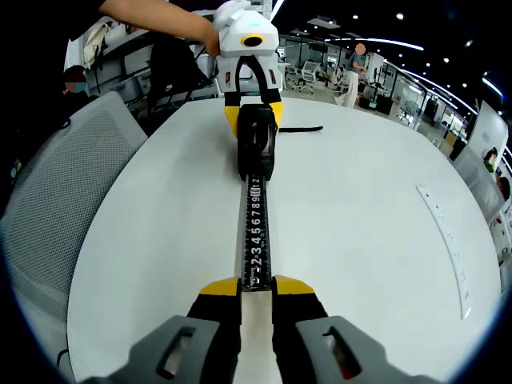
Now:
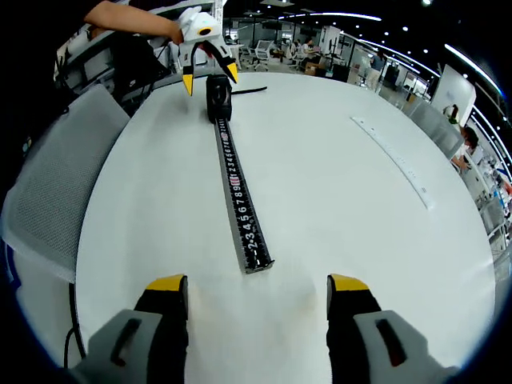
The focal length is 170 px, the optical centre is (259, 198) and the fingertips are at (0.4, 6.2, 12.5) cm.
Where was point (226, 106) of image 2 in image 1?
[266, 157]
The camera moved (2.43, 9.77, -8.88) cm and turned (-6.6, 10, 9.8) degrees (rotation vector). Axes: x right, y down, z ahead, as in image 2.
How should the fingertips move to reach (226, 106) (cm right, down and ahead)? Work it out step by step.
In image 1: (266, 157)
Lens distortion: too large to triangulate
Estimated depth ≈ 26.3 cm
Right of the camera ≈ -5.8 cm
Down from the camera ≈ -16.2 cm
Offset = (right, down, depth) - fingertips = (-5.8, -16.2, 26.3) - (0.4, 6.2, 12.5) = (-6.2, -22.4, 13.8) cm
Between the fingers? no
